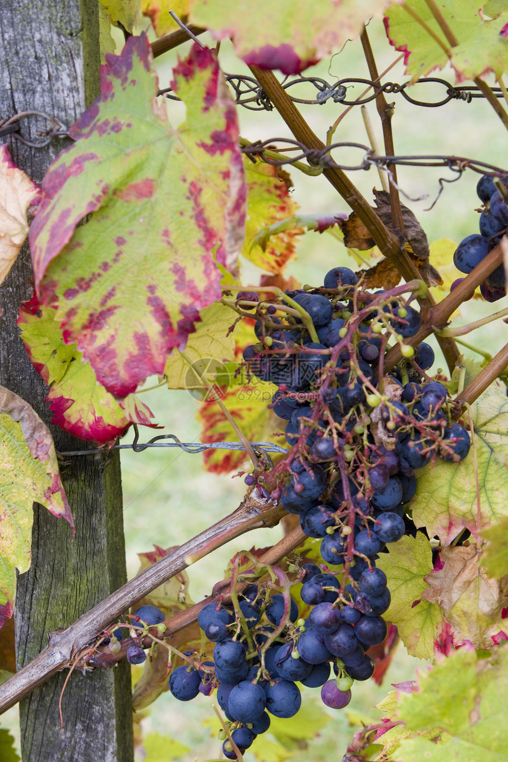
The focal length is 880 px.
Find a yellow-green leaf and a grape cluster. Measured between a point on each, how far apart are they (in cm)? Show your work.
Yellow-green leaf: at (410, 594), depth ~ 38.6 cm
Grape cluster: at (329, 500), depth ~ 36.6 cm
Offset across the image ~ 5.7 cm
Depth offset = 38.6 - 36.6 = 2.0 cm
Distance = sqrt(offset across the image**2 + depth offset**2) = sqrt(5.7**2 + 2.0**2) = 6.0 cm
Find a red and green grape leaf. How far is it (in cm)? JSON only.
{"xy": [139, 215], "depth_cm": 33.1}
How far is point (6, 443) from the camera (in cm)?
38.2
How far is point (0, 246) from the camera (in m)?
0.35
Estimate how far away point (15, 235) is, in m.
0.35
